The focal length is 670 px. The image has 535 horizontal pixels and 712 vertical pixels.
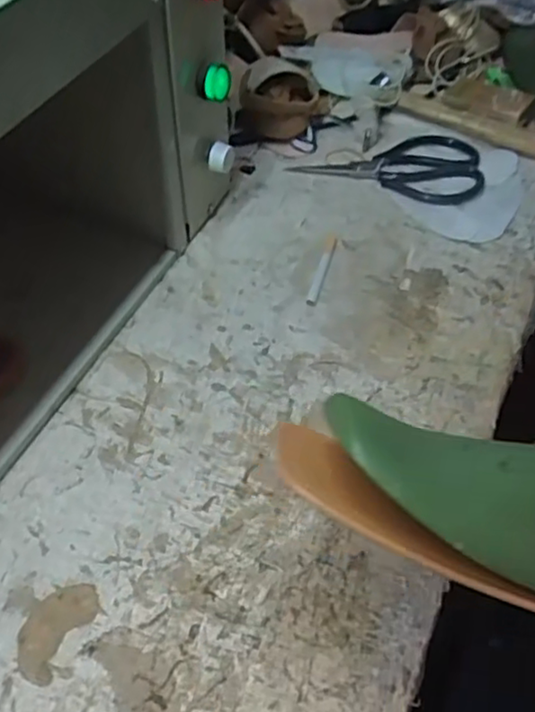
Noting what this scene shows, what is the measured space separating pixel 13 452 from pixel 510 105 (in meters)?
0.598

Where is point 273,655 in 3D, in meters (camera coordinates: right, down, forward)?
(0.004, 0.180, 0.406)

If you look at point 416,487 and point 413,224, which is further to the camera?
point 413,224

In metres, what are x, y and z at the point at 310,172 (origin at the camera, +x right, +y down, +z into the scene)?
(0.043, -0.184, 0.674)

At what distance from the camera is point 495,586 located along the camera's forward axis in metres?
0.326

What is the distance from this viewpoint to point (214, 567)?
0.440m

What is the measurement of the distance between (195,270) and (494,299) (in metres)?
0.257

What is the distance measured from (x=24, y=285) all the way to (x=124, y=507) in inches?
8.65

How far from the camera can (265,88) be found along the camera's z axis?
2.136 feet

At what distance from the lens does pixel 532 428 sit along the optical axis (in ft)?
3.163

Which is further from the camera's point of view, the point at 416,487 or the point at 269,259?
the point at 269,259

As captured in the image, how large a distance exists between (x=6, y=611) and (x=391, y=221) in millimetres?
444

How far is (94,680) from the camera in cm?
39.9

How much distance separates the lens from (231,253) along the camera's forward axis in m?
0.605

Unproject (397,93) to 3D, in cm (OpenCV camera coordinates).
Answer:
(13.8, -27.8, 70.8)

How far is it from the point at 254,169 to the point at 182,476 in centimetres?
34.2

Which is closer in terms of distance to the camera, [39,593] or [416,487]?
[416,487]

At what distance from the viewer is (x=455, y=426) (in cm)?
49.6

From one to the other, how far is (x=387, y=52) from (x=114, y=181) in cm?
38.3

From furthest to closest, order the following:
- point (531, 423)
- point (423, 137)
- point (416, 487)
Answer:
1. point (531, 423)
2. point (423, 137)
3. point (416, 487)

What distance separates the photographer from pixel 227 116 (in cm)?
66.7

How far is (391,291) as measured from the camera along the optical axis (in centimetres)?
58.0

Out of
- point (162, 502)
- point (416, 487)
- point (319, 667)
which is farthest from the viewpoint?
point (162, 502)
